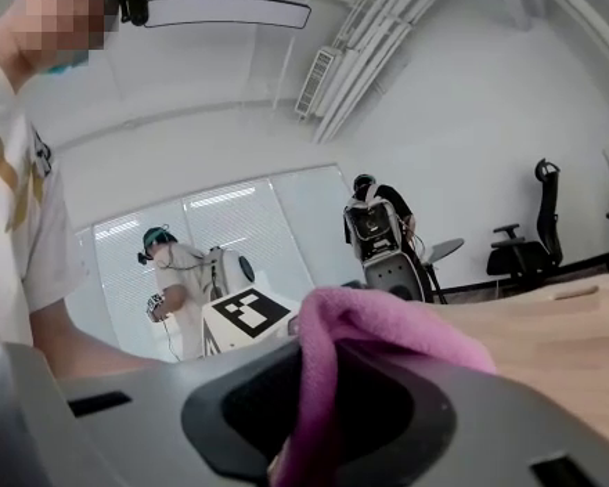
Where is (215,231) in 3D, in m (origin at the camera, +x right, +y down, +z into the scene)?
(-0.990, -0.125, 2.243)

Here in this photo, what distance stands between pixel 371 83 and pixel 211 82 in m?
1.97

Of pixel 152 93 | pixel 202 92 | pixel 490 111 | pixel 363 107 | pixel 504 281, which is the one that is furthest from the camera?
pixel 363 107

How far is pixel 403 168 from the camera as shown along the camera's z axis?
221.6 centimetres

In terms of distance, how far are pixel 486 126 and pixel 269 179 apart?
7.877 ft

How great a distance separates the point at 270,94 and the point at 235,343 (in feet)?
10.36

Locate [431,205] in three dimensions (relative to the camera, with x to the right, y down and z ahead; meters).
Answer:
(1.396, -0.416, 2.046)

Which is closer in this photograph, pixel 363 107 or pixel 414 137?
pixel 414 137

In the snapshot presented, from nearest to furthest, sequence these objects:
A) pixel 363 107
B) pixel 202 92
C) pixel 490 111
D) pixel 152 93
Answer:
pixel 490 111
pixel 152 93
pixel 202 92
pixel 363 107

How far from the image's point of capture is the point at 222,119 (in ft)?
8.05

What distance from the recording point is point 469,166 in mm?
1547

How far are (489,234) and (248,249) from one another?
98.38 inches

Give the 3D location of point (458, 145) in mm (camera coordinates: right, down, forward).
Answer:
(1462, -931, 1570)

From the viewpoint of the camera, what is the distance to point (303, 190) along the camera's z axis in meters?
2.66

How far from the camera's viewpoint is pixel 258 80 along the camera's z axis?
7.174ft

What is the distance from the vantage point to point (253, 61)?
6.200 feet

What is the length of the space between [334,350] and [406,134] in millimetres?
2589

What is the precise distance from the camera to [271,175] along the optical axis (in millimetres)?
2561

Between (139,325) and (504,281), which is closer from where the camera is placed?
(504,281)

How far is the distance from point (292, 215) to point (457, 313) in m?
2.20

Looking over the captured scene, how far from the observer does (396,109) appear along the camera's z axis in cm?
201.9

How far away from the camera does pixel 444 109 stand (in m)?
1.55

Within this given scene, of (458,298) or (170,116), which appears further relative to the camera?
(170,116)
